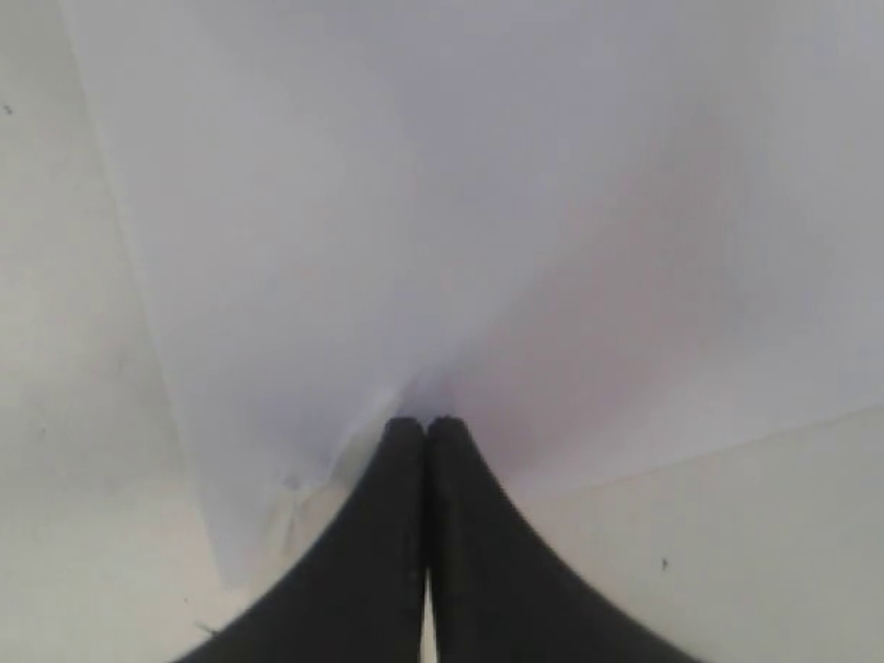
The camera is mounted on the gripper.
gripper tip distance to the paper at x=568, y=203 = 52 mm
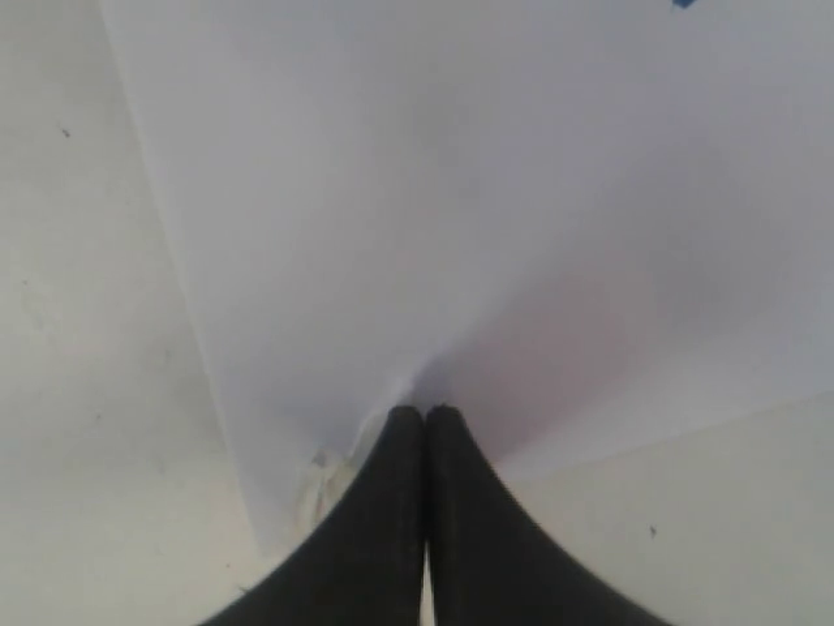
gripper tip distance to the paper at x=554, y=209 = 53 mm
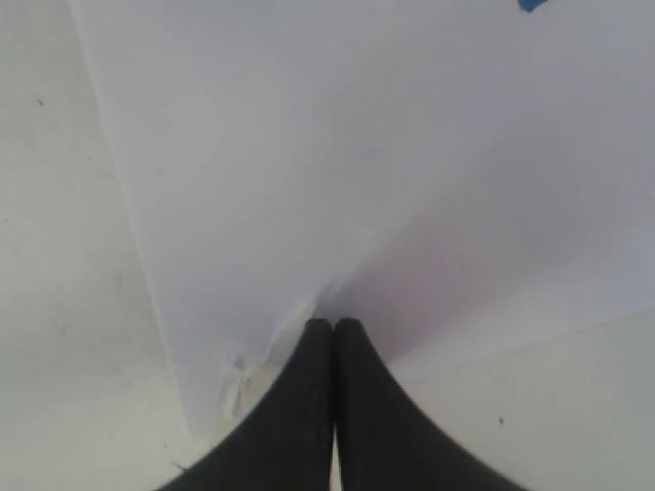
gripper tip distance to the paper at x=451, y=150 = 58 mm
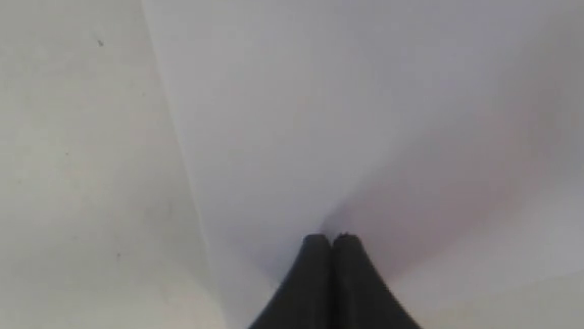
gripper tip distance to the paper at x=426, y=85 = 51 mm
